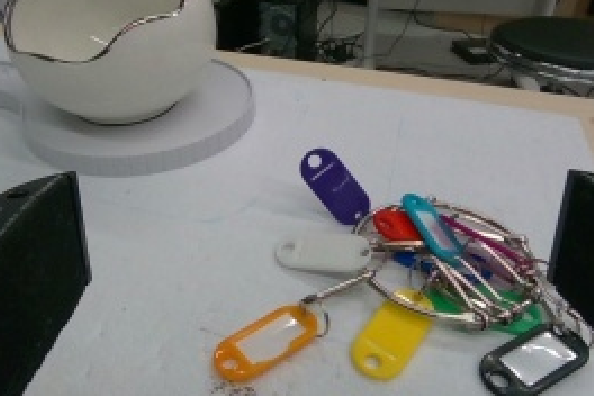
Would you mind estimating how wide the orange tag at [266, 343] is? 0.020 m.
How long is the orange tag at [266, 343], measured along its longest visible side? 0.045 m.
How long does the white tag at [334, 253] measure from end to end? 0.046 m.
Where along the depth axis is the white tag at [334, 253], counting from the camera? 0.237 m.
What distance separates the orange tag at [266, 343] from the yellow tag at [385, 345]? 0.049 m.
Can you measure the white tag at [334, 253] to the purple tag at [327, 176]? 0.042 m.
